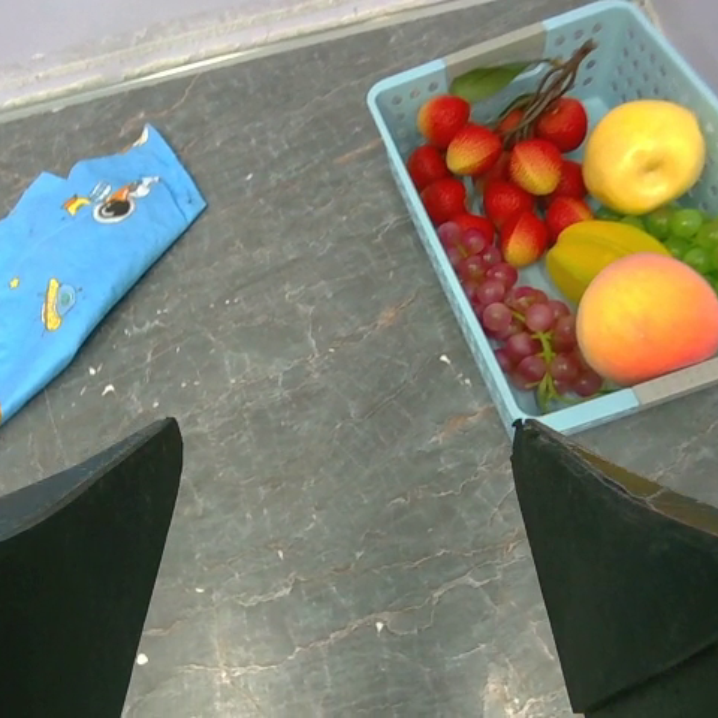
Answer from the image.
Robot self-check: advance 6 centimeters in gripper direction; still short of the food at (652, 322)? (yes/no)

yes

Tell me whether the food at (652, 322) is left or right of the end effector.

right

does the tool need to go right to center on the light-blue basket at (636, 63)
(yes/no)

yes

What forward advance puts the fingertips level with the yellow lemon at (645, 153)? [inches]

9.8

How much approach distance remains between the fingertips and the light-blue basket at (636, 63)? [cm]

36.8

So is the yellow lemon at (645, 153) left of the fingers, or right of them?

right

